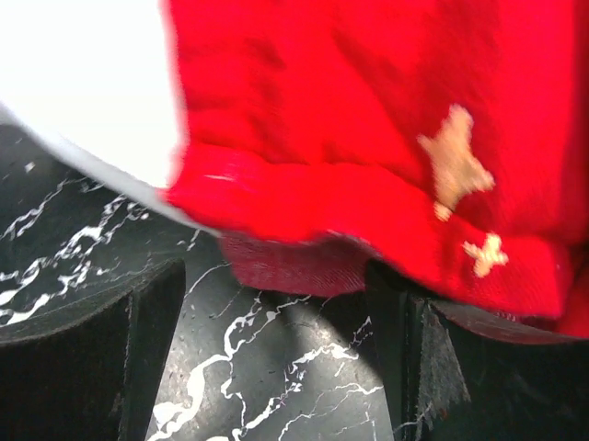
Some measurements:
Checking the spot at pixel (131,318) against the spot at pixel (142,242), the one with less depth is the spot at pixel (131,318).
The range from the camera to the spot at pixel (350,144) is 0.115m.
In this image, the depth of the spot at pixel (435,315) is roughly 0.085m.
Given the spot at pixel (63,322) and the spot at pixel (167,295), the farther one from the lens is the spot at pixel (167,295).
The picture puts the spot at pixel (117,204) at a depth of 0.278m.
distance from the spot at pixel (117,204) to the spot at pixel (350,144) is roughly 0.225m
